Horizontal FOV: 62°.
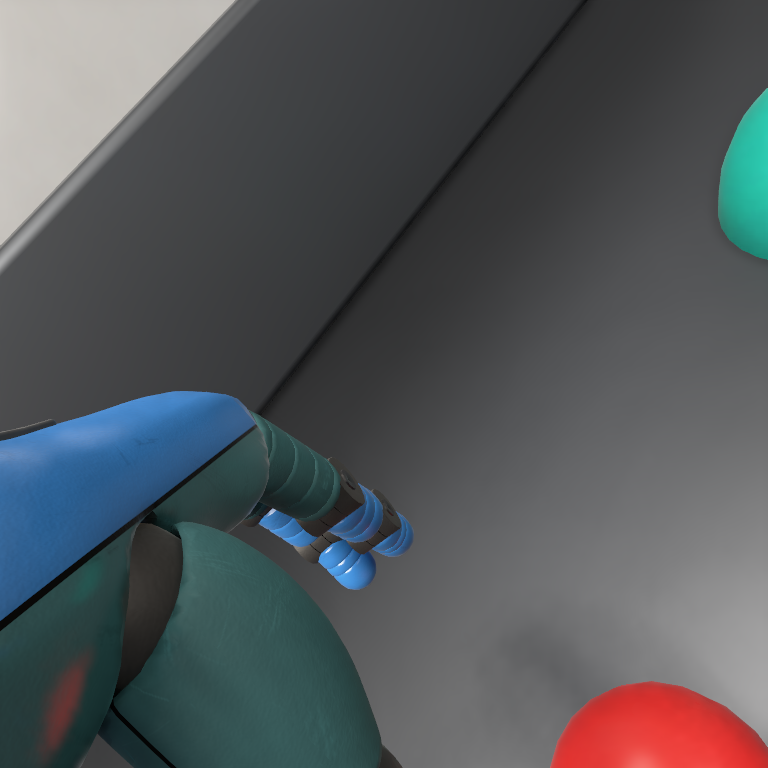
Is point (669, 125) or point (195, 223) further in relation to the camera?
point (195, 223)

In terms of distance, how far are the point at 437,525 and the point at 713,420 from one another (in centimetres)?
12.6

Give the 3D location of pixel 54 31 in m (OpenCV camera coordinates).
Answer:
(-0.438, -0.469, 0.852)

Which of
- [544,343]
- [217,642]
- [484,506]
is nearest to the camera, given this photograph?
[217,642]

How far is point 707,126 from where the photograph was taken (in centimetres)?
35.5

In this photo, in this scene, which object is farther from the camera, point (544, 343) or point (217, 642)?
point (544, 343)

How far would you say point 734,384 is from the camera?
24.5 centimetres

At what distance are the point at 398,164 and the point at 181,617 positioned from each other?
47.2 cm

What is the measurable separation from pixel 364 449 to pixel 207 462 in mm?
269

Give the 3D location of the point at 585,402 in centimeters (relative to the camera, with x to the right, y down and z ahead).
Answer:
(9.0, 0.8, 28.7)

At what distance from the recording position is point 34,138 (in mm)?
862

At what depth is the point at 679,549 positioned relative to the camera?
0.719 ft

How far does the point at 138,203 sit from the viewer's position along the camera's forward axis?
40.9 cm

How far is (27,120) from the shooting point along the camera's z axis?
85.4cm

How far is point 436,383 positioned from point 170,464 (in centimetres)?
28.0

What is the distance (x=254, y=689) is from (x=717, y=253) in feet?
0.945

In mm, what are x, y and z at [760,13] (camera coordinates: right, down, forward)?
(229, -226, 390)

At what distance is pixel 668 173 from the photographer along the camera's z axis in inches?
13.82

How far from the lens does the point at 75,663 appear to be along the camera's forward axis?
0.064 meters

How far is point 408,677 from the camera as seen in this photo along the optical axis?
0.257 meters

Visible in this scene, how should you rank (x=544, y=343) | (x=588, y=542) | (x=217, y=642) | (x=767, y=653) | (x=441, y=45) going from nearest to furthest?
(x=217, y=642) < (x=767, y=653) < (x=588, y=542) < (x=544, y=343) < (x=441, y=45)

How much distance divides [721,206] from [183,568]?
11.77 inches

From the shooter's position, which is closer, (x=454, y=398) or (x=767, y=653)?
(x=767, y=653)
